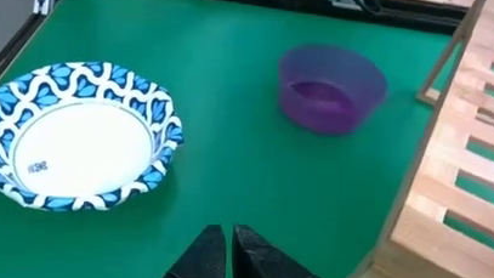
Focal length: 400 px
(1) Would the patterned bowl located at (74, 136) be in the half of this photo touching the neighbouring image if the neighbour went on the right?
Solution: no
(2) If the camera pans right, does the patterned bowl located at (74, 136) leave the frame earlier or later than whatever is at the centre right now?
Solution: earlier
(3) Assuming x increases rightward, does the purple bowl located at (330, 79) have a smaller x-coordinate than the image's centre pixel?
Solution: no
